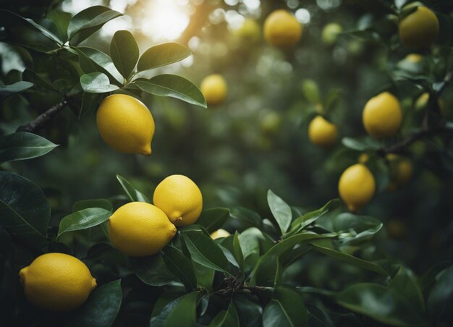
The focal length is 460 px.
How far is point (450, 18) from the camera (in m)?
0.714
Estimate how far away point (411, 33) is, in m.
0.668
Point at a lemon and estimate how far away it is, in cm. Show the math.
Location: (57, 282)
Endpoints: (19, 278), (95, 285)
Span in pixels = sqrt((95 - 19)^2 + (285 - 278)^2) = 76 px
Actual span: about 8.0 cm
Depth = focal length * actual span / span in pixels = 460 * 8.0 / 76 = 48.4 cm
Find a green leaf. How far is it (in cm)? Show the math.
Location: (173, 88)
Endpoints: (137, 79), (204, 97)
Span in pixels = sqrt((204 - 137)^2 + (97 - 79)^2) = 69 px
Actual span: about 8.5 cm
Depth = focal length * actual span / span in pixels = 460 * 8.5 / 69 = 56.7 cm
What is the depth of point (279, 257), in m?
0.516
